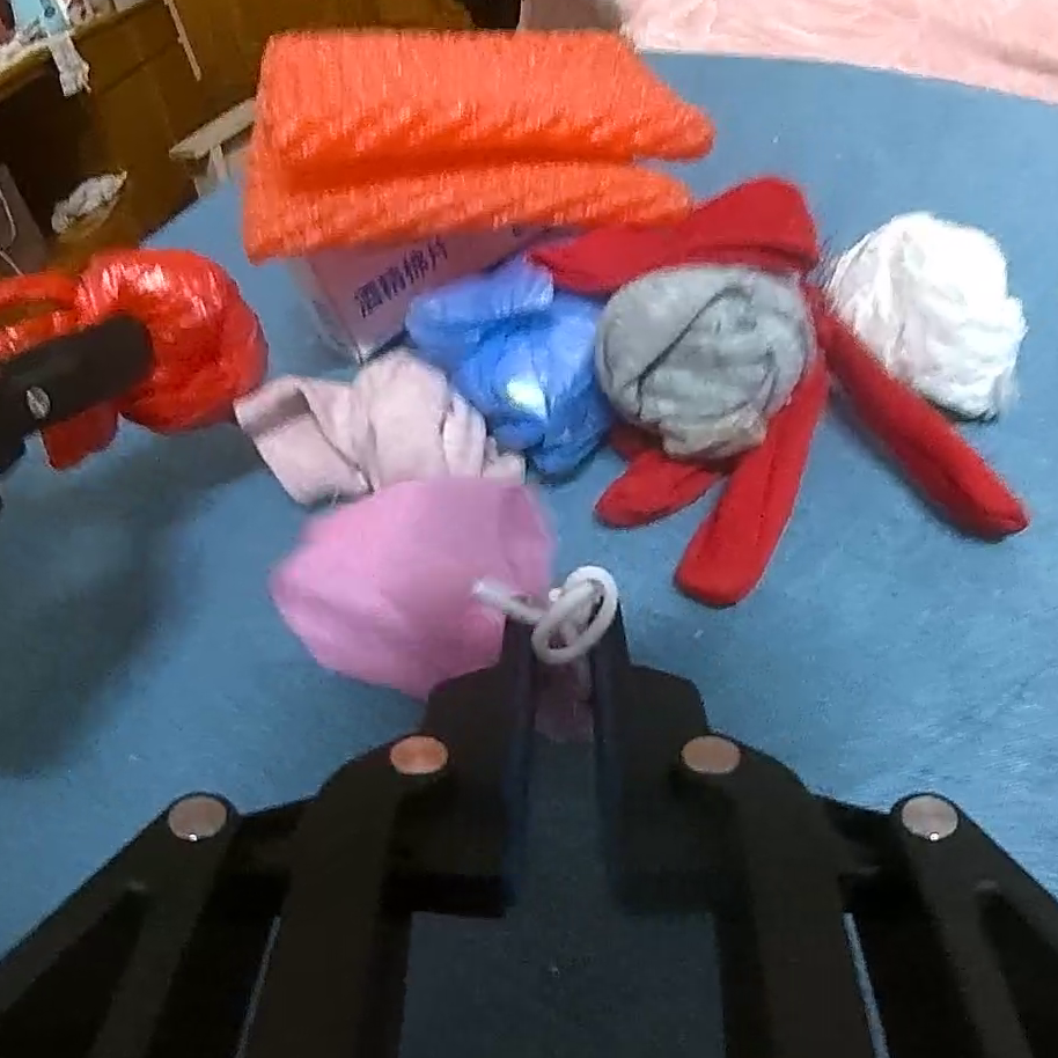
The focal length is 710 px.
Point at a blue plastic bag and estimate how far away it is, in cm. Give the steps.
Position in the image: (512, 373)
Edge pixels: (461, 280), (606, 436)
Apparent size = √((606 - 461)² + (436 - 280)²) = 213 px
Actual size ≈ 5.4 cm
Depth = focal length × actual size / apparent size = 710 × 5.4 / 213 = 18.0 cm
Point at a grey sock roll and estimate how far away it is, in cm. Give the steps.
Position in the image: (708, 350)
Edge pixels: (705, 265), (705, 458)
Apparent size = 458 - 265 = 193 px
Actual size ≈ 4.4 cm
Depth = focal length × actual size / apparent size = 710 × 4.4 / 193 = 16.2 cm
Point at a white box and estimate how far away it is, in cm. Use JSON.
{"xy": [373, 292], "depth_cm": 21.6}
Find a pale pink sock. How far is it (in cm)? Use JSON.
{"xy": [361, 419], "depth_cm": 17.6}
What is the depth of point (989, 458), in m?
0.16
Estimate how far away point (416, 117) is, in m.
0.18
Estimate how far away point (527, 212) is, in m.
0.19
